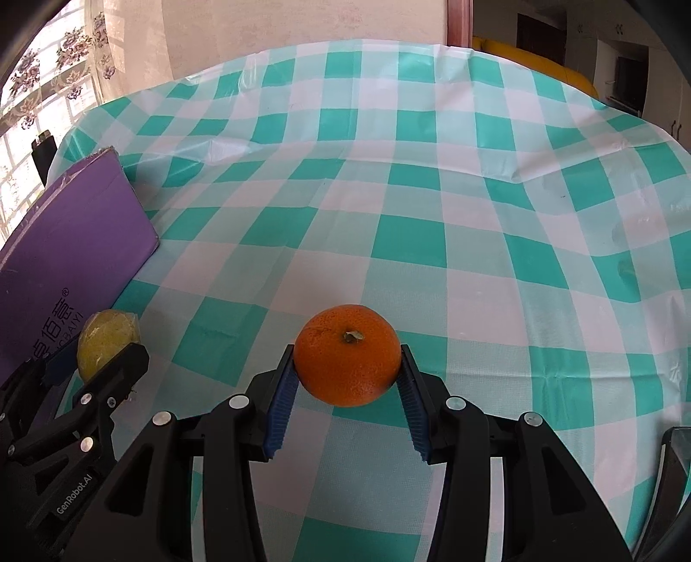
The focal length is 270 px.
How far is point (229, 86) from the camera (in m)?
0.352
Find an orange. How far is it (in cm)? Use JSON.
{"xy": [346, 354], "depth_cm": 9.7}
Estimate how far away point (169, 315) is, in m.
0.169
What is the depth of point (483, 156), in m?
0.286
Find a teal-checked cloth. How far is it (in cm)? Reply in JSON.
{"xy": [512, 219], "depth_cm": 22.1}
